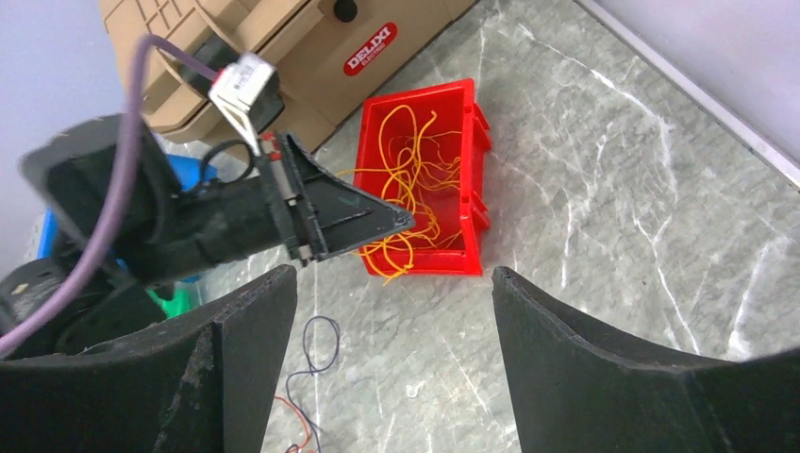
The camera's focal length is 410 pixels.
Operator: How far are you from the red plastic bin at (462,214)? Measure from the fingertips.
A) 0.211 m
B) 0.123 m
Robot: A) 0.211 m
